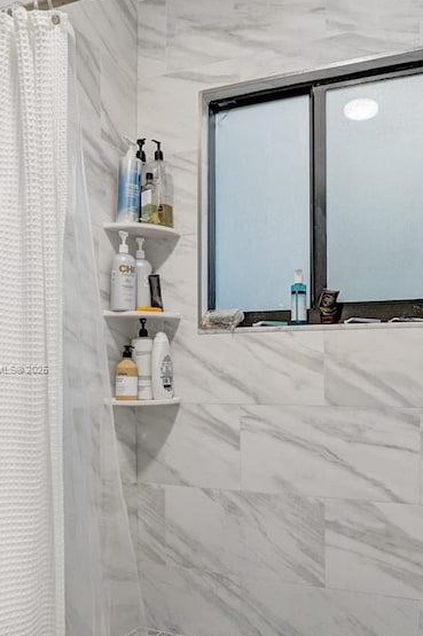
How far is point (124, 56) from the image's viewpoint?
7.19ft

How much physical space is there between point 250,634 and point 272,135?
1772 mm

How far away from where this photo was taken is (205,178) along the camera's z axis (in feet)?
7.12

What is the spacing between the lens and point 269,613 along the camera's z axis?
1835 mm

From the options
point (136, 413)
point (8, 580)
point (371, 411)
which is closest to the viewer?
point (8, 580)

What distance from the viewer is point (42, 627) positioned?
50.8 inches

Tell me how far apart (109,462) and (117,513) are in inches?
5.4

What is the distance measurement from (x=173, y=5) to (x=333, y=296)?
125 cm

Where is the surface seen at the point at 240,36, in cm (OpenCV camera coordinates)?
(11, -98, 209)

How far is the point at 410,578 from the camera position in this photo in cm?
164

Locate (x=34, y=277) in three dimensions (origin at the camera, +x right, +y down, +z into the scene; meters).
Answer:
(-0.40, -0.09, 1.36)

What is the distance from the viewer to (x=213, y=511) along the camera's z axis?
197cm

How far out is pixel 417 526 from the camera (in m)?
1.65

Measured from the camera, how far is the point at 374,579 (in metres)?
1.69

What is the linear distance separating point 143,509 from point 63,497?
826 millimetres

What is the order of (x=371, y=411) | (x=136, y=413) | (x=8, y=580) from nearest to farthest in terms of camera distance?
(x=8, y=580) → (x=371, y=411) → (x=136, y=413)

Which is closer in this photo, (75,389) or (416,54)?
(75,389)

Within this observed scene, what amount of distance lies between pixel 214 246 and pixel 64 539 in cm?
121

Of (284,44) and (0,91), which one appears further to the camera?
(284,44)

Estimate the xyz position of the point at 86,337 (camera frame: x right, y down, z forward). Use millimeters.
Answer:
(-289, 50, 1363)

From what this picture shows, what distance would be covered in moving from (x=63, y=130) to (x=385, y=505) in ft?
4.56

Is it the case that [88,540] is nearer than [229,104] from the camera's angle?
Yes

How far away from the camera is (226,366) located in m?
1.99
